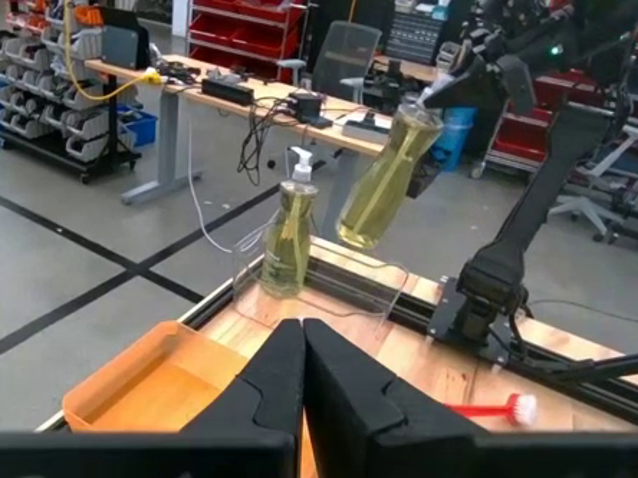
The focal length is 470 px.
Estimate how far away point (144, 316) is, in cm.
200.3
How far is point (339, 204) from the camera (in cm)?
255.9
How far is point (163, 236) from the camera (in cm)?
259.3
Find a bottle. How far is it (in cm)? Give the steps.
Position in the image: (378, 193)
Edges: (350, 244), (425, 109)
Size in pixels = √((425 - 350)² + (244 - 109)²) = 154 px
Actual size ≈ 20.8 cm
Distance = focal length · actual size / size in pixels = 470 · 20.8 / 154 = 63.5 cm
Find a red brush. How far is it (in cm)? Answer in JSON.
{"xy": [519, 409], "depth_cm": 61.8}
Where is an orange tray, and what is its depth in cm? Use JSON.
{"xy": [158, 385], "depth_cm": 60.5}
